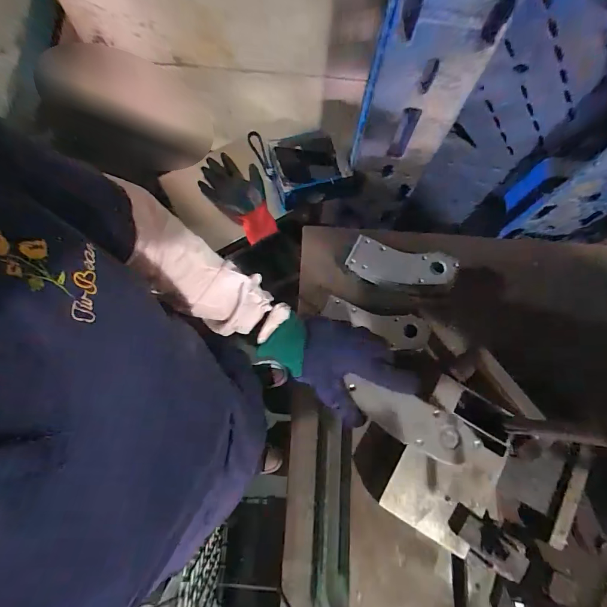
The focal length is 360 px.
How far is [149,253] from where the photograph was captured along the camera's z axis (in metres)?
0.374

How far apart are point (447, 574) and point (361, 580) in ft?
0.372

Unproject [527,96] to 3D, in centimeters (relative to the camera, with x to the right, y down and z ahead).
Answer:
(42.2, -39.1, 68.7)

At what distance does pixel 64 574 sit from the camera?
0.809 feet

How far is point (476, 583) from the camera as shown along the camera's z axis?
49.0cm

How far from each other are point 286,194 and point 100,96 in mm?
472

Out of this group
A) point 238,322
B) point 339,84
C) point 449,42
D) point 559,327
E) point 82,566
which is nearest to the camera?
point 82,566

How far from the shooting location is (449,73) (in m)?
0.524

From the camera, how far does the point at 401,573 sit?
47.8cm

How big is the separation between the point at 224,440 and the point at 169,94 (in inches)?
29.45

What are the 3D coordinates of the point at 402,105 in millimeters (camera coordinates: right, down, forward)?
(162, -325, 597)

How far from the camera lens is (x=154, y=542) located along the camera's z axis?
269mm

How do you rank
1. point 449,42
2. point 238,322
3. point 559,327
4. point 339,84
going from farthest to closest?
1. point 339,84
2. point 559,327
3. point 449,42
4. point 238,322

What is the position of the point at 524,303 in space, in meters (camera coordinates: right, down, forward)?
(0.395, 0.001, 0.653)

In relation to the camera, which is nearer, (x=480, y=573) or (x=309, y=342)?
(x=309, y=342)

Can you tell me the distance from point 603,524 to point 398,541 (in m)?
0.261

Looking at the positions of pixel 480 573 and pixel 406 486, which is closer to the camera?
pixel 406 486

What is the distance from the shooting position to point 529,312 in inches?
25.54

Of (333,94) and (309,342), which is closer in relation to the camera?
(309,342)

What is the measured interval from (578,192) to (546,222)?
120 millimetres

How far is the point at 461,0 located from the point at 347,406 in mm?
491

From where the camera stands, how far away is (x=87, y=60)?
2.461ft

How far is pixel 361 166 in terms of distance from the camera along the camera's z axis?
2.495ft
